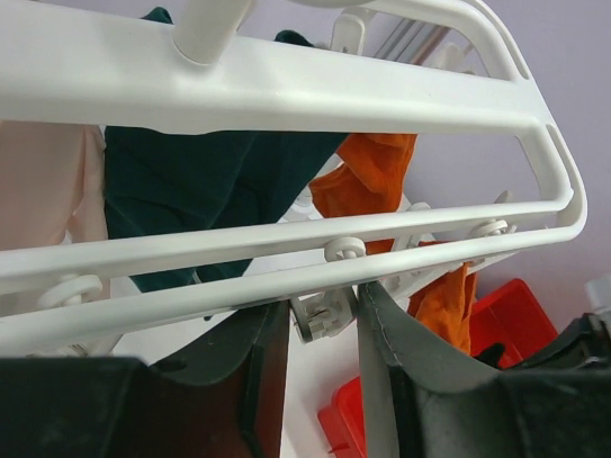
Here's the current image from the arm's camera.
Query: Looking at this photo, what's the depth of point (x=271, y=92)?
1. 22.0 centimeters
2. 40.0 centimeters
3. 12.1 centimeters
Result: 3
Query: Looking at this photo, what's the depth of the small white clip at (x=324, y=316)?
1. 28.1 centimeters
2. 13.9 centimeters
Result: 2
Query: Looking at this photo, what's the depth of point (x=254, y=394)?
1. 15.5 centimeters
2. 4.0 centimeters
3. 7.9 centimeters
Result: 3
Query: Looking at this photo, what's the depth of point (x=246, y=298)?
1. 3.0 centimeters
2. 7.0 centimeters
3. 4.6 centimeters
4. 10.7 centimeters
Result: 4
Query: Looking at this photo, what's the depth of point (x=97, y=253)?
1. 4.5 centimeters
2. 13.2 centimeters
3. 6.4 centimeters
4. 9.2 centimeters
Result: 4
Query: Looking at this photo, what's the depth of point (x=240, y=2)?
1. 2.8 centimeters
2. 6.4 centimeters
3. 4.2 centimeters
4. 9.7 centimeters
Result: 4
